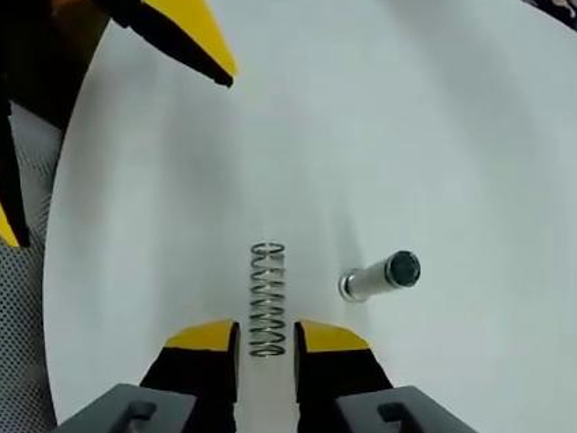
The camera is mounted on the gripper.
Of the two, the spot at pixel (393,158) and the spring located at (268,279), which is closest to the camera?
a: the spot at pixel (393,158)
b: the spring located at (268,279)
b: the spring located at (268,279)
Compute the depth difference, the counter located at (423,82) minus the spot at pixel (295,234).
a: 1.9 cm
b: 4.2 cm
c: 9.1 cm
b: 4.2 cm
What depth would a depth sensor at the camera report for the pin located at (383,277)?
a: 4.0 cm
b: 8.4 cm
b: 8.4 cm
What is the distance between the camera and the spot at pixel (162,236)?
a: 22.4 cm
b: 13.7 cm
b: 13.7 cm
how far away is the spot at pixel (278,211) from the camera in this shot
a: 14.4 cm
b: 21.0 cm
c: 9.9 cm
a: 14.4 cm
Does the spot at pixel (71,283) lie farther from the camera than the spot at pixel (189,21)?
a: Yes
b: No
a: Yes
If I drew a straight line from the spring located at (268,279) to the counter located at (423,82), how long would it be?
a: 34.3 cm
b: 17.8 cm
c: 66.3 cm
b: 17.8 cm
